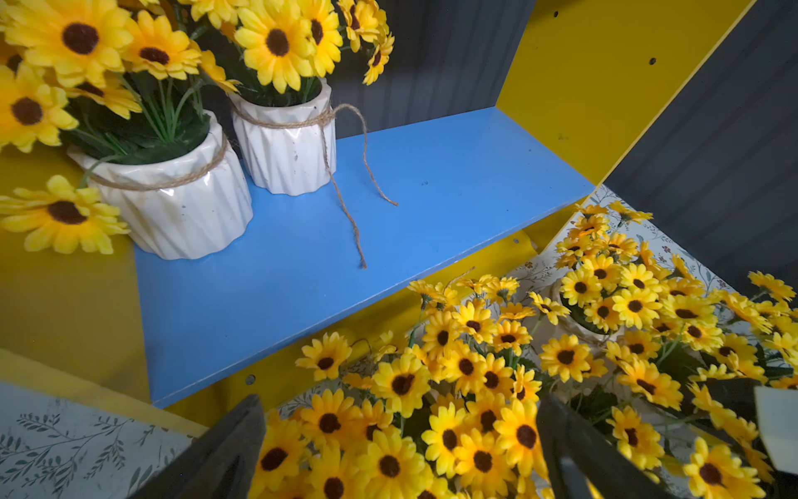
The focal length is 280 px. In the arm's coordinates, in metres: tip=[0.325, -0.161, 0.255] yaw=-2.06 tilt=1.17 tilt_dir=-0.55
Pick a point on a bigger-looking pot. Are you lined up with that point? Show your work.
Bigger-looking pot: at (173, 207)
Spot straight below the gripper: (378, 443)
Error right in the image ≈ -0.145 m
Error up in the image ≈ 0.117 m
Image right, in the arm's axes = (cos(yaw), sin(yaw)) = (cos(-2.06), sin(-2.06)) = (-0.470, -0.883)
Image up, in the arm's axes = (-sin(yaw), cos(yaw)) = (0.883, -0.470)
Move = error right × image right + error up × image up = -0.145 × (-0.470, -0.883) + 0.117 × (0.883, -0.470) = (0.171, 0.073) m
New position = tip + move = (0.325, -0.161) + (0.171, 0.073) = (0.496, -0.088) m
Distance to move = √(0.171² + 0.073²) = 0.186 m
Lined up (within 0.02 m)? 0.186 ≥ 0.02, so no
